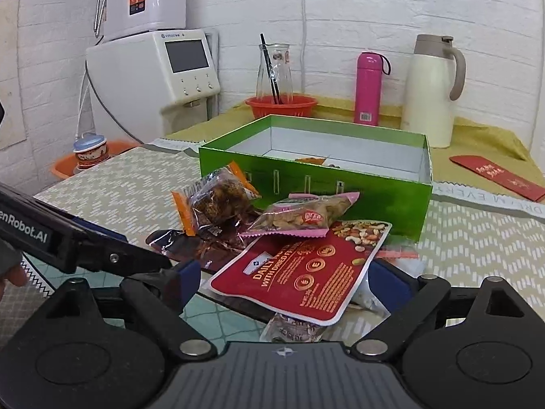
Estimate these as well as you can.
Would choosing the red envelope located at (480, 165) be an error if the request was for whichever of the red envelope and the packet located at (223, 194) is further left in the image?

yes

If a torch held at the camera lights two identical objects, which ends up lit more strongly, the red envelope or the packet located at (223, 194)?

the packet

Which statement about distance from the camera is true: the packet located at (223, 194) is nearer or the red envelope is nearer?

the packet is nearer

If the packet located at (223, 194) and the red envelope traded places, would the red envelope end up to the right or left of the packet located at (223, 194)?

left

